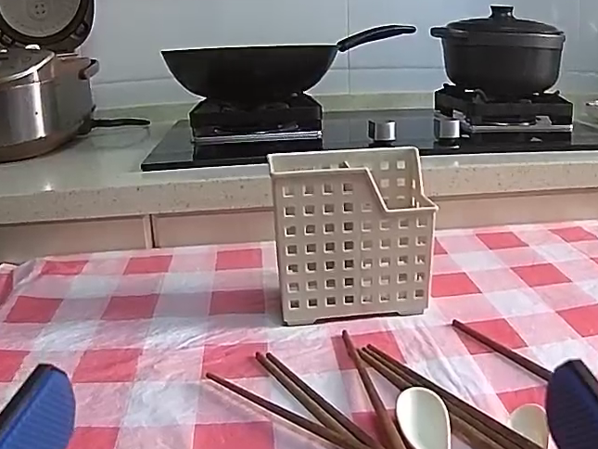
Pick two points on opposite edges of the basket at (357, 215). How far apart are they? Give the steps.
Actual size: about 14.2 cm
Edge pixels: (276, 240), (433, 227)
Size in the image = sqrt((433 - 276)^2 + (240 - 227)^2) = 158 px
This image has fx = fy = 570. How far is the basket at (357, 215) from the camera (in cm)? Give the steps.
Distance = focal length * actual size / size in the image = 570 * 14.2 / 158 = 51.2 cm
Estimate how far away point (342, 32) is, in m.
1.24
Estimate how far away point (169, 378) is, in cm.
44.3
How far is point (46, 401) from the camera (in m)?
0.10
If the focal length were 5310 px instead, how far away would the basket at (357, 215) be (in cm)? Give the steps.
Distance = focal length * actual size / size in the image = 5310 * 14.2 / 158 = 477.2 cm
